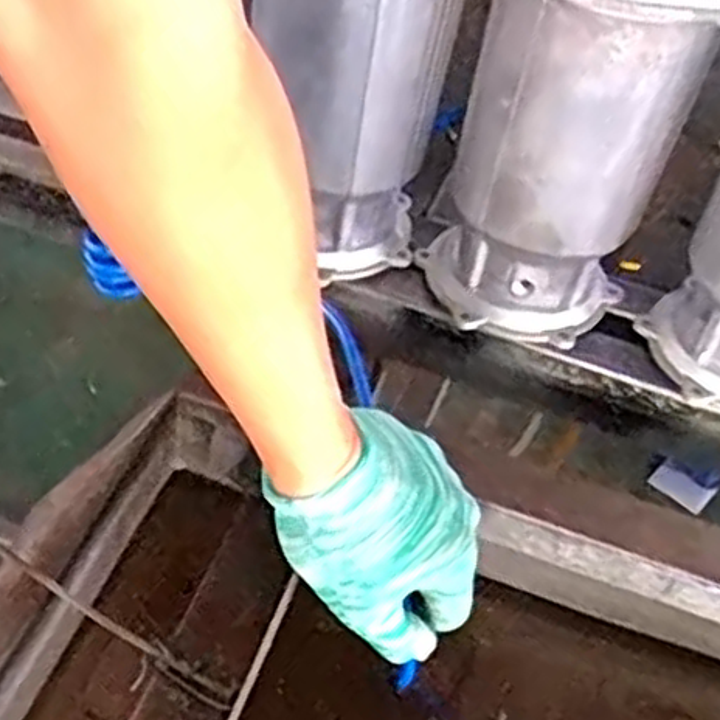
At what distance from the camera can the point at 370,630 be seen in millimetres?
475

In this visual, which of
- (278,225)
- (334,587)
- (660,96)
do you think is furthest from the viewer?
(660,96)

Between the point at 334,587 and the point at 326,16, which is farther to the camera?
the point at 326,16

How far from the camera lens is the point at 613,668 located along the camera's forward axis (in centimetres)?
62.6

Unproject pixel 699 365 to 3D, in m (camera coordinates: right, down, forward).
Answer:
(0.217, 0.005, 0.661)

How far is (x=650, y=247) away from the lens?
2.729 feet

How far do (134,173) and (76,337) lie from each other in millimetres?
1483

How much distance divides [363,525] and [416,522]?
26 millimetres

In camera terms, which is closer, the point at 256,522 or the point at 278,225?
the point at 278,225

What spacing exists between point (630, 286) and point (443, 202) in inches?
5.83

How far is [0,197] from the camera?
749 mm

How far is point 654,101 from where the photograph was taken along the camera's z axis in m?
0.57

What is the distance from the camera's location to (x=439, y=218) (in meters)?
0.76

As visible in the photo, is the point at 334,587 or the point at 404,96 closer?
the point at 334,587

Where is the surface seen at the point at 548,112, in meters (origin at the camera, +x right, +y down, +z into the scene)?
(0.103, -0.135, 0.574)

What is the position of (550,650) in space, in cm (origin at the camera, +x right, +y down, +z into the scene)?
(12.0, 18.6, 62.8)

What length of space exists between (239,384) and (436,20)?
0.28m

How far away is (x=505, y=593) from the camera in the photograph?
0.64 m

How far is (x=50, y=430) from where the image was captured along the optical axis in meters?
1.69

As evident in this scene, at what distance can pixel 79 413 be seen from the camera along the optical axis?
1714mm

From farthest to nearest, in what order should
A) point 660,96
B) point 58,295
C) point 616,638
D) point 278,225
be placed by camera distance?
point 58,295 > point 616,638 > point 660,96 > point 278,225

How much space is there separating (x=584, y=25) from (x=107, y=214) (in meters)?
0.29

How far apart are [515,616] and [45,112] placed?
43.9 cm
